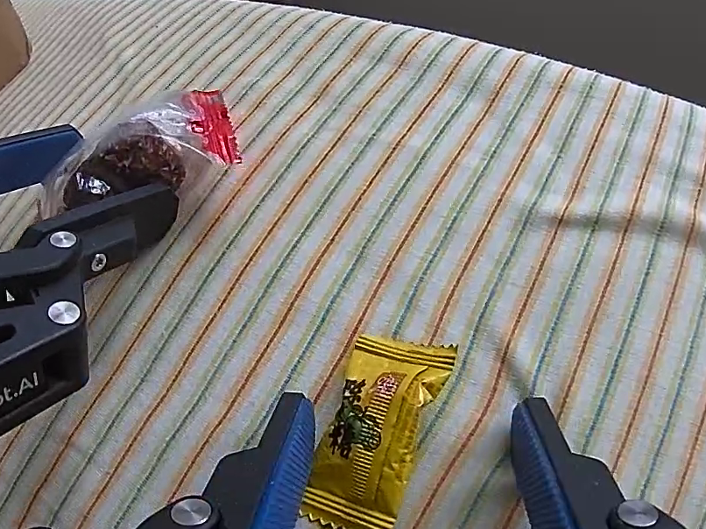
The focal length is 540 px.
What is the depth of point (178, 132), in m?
0.15
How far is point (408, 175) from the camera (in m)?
0.16
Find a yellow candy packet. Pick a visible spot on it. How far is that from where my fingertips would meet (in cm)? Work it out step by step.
Where the fingertips would meet: pixel (410, 422), depth ≈ 12.9 cm
Yellow candy packet: pixel (362, 464), depth ≈ 11.5 cm
Forward = object depth - fingertip depth = 11.5 - 12.9 = -1.4 cm
Right of the fingertips ≈ -1.1 cm
Down from the fingertips ≈ 0.6 cm
Distance = √(forward² + right² + down²) = √((-1.4)² + (-1.1)² + 0.6²) = 1.9 cm
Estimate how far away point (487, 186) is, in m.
0.16
